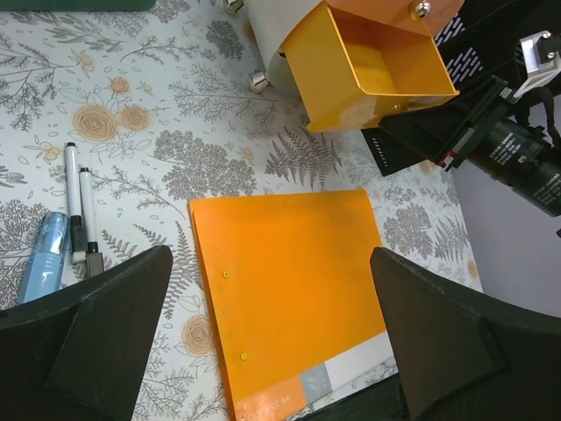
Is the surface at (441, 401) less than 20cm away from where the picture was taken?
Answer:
Yes.
